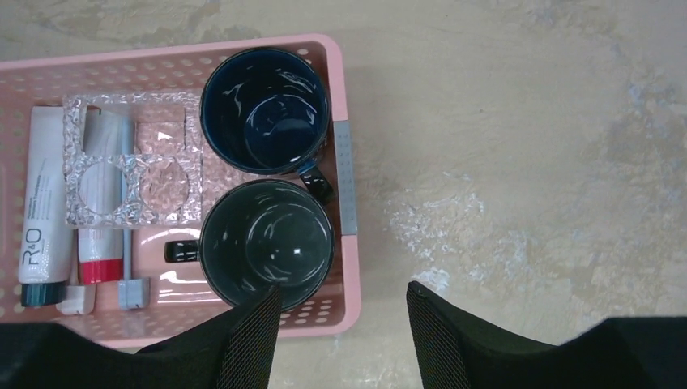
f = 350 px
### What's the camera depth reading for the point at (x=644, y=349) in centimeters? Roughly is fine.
That's 3 centimetres.

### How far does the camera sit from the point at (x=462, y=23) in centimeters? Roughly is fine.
That's 33 centimetres.

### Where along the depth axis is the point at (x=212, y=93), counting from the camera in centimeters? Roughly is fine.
I'd estimate 24 centimetres.

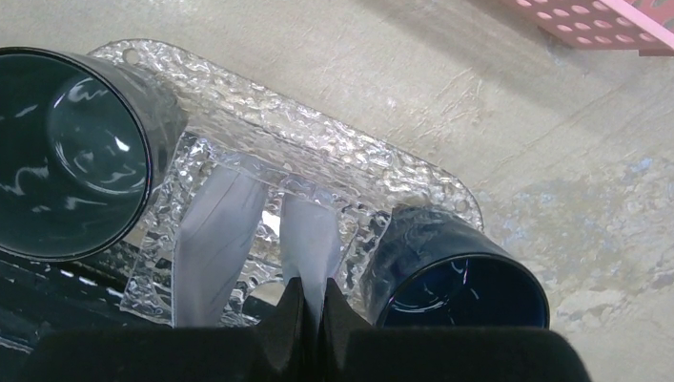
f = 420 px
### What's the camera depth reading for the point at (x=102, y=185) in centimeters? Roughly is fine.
That's 24 centimetres.

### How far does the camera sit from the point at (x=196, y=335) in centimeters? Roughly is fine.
That's 4 centimetres.

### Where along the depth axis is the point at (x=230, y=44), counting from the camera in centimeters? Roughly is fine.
I'd estimate 24 centimetres.

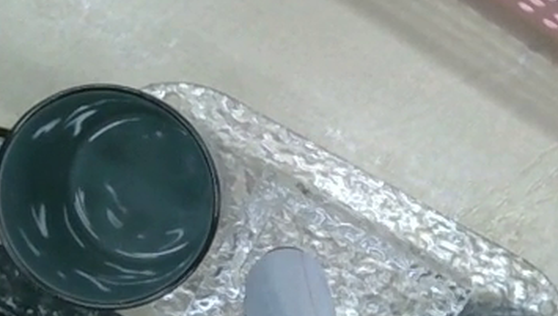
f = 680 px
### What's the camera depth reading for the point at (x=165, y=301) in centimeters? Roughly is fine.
That's 36 centimetres.

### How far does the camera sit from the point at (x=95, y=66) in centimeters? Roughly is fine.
That's 36 centimetres.

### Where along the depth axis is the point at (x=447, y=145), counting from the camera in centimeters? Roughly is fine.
I'd estimate 36 centimetres.

